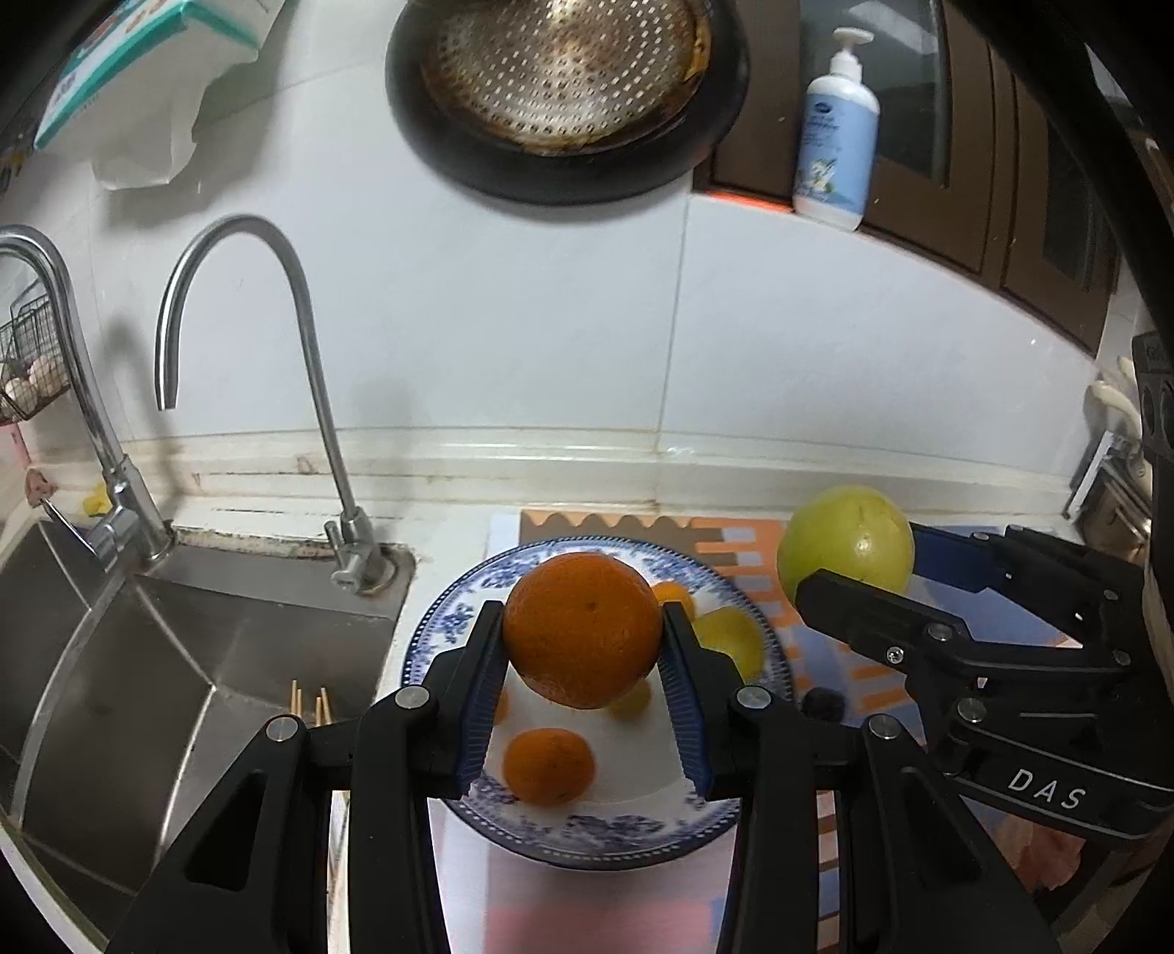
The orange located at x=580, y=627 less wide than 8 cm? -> Yes
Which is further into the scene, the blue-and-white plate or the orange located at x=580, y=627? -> The blue-and-white plate
